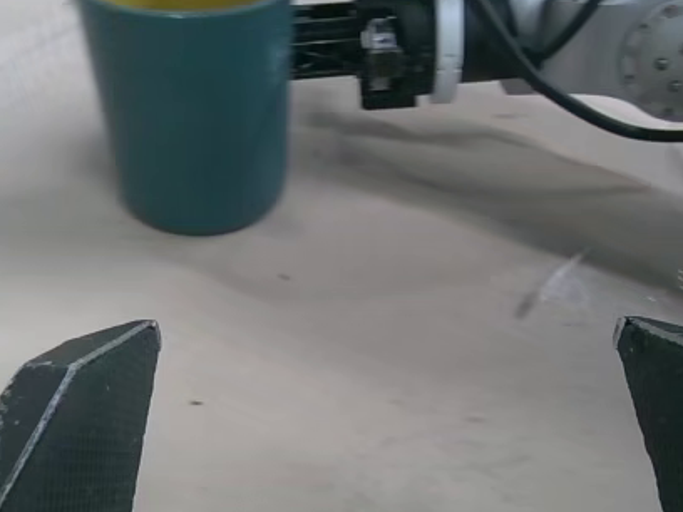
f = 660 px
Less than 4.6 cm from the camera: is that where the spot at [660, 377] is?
no
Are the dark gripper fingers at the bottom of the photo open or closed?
The gripper fingers are wide open.
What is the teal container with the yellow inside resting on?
a pale, flat surface
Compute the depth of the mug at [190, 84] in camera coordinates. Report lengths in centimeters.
roughly 23.5 cm
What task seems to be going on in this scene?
Robot arms seem to be handling a teal cup-like container on a tabletop.
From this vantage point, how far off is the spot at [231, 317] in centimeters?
roughly 23.6 cm
